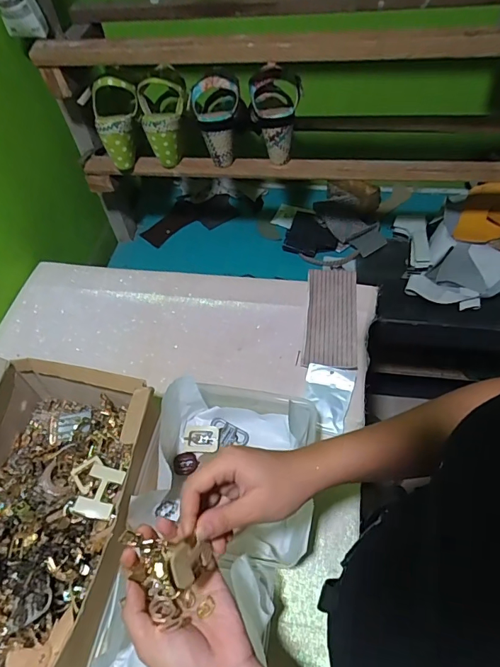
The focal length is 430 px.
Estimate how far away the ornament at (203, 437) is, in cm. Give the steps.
Opposite edges: (183, 439), (218, 439)
Physical size: about 4.9 cm
Size in the image = 218 - 183 = 35 px
Distance from the camera = focal length * physical size / size in the image = 430 * 4.9 / 35 = 60.2 cm
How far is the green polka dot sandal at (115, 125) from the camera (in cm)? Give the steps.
Opposite edges: (116, 76), (116, 168)
Physical size: about 15.6 cm
Size in the image = 168 - 76 = 92 px
Distance from the camera = focal length * physical size / size in the image = 430 * 15.6 / 92 = 72.9 cm
